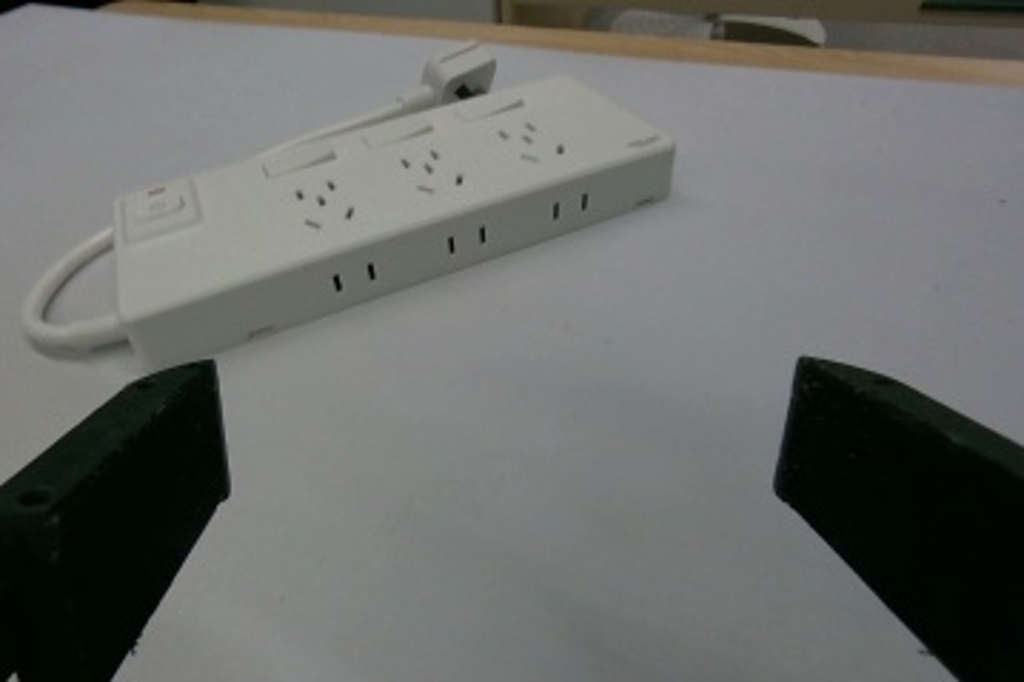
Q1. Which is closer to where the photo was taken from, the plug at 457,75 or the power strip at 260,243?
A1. The power strip.

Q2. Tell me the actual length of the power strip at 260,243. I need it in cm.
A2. Approx. 21.0cm.

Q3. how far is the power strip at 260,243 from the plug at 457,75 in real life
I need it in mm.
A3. Approx. 142mm.

